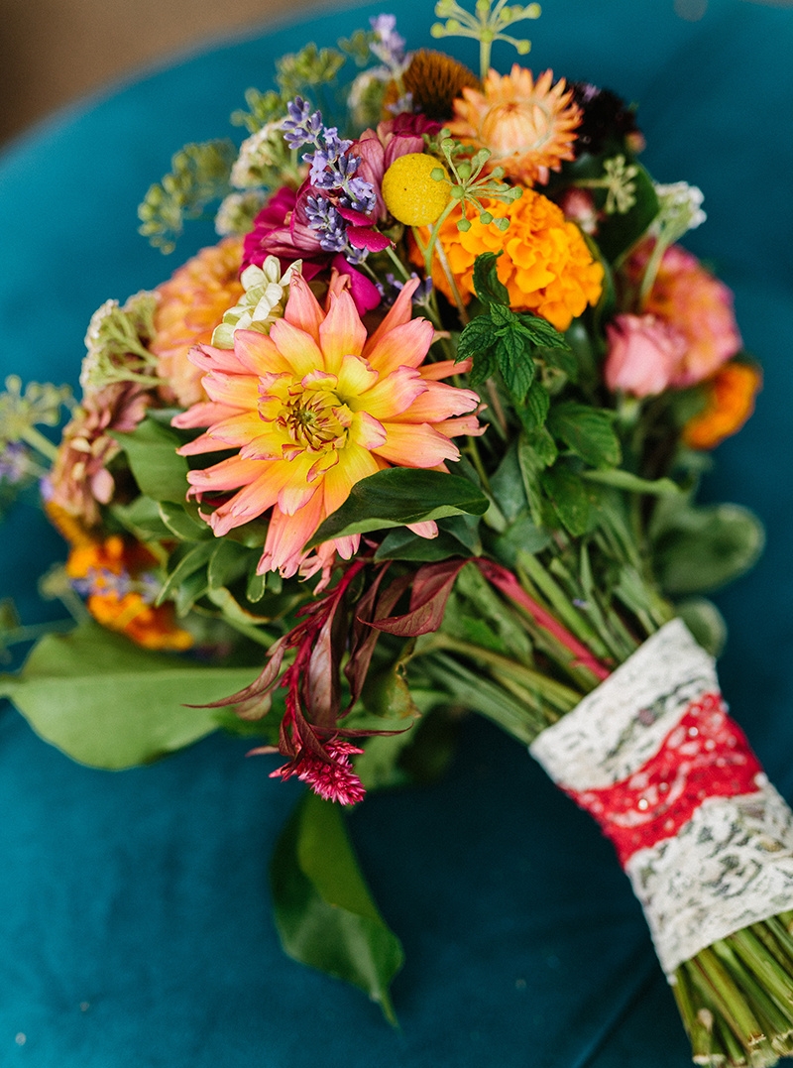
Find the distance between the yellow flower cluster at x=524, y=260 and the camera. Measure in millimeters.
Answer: 466 millimeters.
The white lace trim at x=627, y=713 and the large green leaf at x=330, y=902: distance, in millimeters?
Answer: 134 millimeters.
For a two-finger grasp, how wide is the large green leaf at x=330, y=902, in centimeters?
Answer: 3.9 centimeters.
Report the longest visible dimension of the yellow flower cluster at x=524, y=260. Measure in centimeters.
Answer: 6.0 centimeters.
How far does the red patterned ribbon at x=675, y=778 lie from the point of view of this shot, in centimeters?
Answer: 52.2 centimeters.
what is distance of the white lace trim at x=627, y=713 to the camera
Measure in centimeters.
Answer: 52.2 centimeters.
